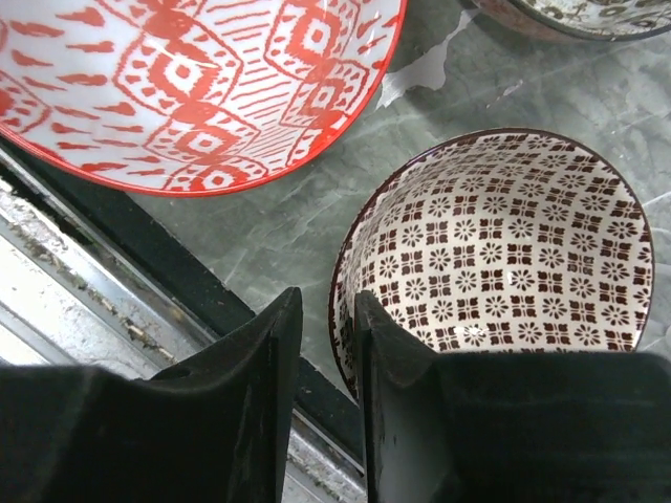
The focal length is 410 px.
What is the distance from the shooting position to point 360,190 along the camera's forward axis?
0.183 m

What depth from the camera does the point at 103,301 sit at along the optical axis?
17.5cm

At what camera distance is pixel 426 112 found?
181 millimetres

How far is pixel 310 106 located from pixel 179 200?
7.7cm

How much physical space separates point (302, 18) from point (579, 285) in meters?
0.148

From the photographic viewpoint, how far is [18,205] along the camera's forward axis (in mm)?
164

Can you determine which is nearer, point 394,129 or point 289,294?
point 289,294

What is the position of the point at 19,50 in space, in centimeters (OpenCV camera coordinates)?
(-8.7, -5.3, 10.9)

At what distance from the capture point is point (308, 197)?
0.180 meters

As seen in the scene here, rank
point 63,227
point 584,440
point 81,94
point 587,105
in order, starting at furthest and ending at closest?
point 587,105 → point 63,227 → point 81,94 → point 584,440

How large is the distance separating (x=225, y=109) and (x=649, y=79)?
0.643ft

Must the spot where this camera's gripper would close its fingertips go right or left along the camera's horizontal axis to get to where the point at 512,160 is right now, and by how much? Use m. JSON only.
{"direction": "right", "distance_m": 0.062}

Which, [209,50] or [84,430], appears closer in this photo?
[84,430]

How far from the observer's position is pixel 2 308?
169mm

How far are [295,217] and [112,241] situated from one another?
0.272ft

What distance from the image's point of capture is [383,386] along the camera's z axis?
6.8 centimetres

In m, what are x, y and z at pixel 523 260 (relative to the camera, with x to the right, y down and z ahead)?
(0.080, 0.005, 0.182)

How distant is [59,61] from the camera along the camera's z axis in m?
0.120

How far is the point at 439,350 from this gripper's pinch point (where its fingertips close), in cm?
6.8

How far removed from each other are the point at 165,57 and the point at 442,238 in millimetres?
128

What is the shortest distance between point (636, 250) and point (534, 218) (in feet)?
0.126

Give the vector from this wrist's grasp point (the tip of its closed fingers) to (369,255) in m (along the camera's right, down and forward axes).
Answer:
(0.014, -0.014, 0.019)

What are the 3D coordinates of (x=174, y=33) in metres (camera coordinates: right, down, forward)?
(-0.057, -0.072, 0.137)

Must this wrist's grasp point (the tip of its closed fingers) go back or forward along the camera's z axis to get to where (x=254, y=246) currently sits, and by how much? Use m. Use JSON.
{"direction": "forward", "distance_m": 0.032}

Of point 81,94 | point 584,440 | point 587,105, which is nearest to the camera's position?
point 584,440

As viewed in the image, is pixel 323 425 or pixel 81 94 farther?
pixel 323 425

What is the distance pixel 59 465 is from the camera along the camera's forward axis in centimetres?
3.0
